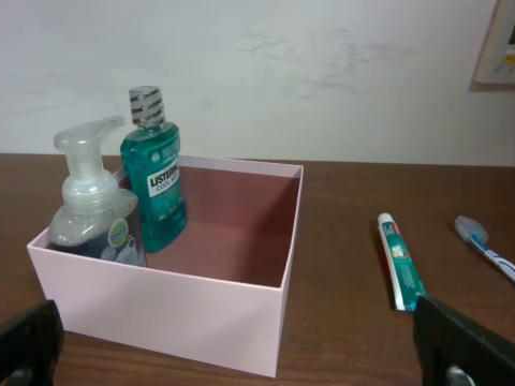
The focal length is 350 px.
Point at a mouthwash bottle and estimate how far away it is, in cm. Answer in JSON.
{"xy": [149, 149], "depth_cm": 33.6}
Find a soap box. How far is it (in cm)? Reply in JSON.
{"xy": [192, 307], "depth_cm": 24.1}
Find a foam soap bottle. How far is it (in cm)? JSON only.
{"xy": [94, 231], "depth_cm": 26.4}
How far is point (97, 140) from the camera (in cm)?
25.6
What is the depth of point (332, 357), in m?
0.277
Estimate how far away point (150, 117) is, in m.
0.334
